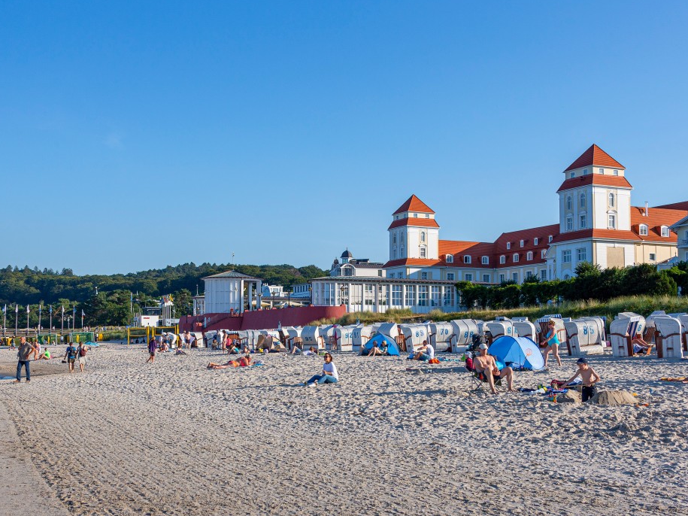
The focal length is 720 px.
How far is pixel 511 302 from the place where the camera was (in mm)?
49437

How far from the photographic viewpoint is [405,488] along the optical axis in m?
7.50

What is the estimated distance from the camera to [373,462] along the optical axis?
28.9ft

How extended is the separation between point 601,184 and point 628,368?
1657 inches

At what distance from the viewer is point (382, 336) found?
28.0 meters

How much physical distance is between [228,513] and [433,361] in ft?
52.5

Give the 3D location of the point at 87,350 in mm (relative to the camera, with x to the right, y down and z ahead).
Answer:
(-18962, 6876, 53051)

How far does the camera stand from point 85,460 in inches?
370

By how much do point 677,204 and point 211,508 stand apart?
69348mm

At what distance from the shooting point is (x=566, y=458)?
861cm

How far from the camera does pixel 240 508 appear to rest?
22.5 feet

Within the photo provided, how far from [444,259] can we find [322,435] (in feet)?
217

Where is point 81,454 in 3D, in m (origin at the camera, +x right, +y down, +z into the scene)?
(-3.60, 2.70, 9.83)

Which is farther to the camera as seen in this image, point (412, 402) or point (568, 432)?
point (412, 402)

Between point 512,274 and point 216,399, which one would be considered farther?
point 512,274

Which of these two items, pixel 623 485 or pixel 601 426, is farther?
pixel 601 426

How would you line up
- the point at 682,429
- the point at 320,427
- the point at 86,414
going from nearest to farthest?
1. the point at 682,429
2. the point at 320,427
3. the point at 86,414

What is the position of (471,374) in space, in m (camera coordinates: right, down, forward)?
(2.95, 2.70, 16.55)

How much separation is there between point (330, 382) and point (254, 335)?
76.6 ft

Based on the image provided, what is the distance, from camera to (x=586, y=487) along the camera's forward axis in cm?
727

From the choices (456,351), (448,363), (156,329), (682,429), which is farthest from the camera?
(156,329)

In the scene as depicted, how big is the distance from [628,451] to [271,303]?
64.0 meters

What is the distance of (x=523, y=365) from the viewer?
18.1 metres
